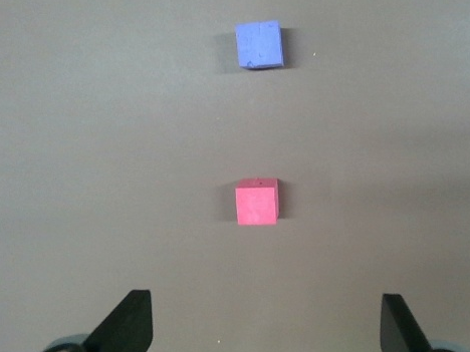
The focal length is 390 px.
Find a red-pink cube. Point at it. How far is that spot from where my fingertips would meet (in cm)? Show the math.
Where the fingertips would meet: at (266, 315), depth ≈ 16.4 cm
Red-pink cube: at (255, 194), depth ≈ 59.5 cm
Ahead = object depth − fingertip depth = 59.5 − 16.4 = 43.1 cm
Right of the fingertips ≈ -4.4 cm
Down from the fingertips ≈ -2.4 cm
Distance = √(ahead² + right² + down²) = √(43.1² + (-4.4)² + (-2.4)²) = 43.4 cm
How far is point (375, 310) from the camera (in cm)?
68.8
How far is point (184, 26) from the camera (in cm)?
60.6
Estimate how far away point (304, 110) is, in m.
0.62
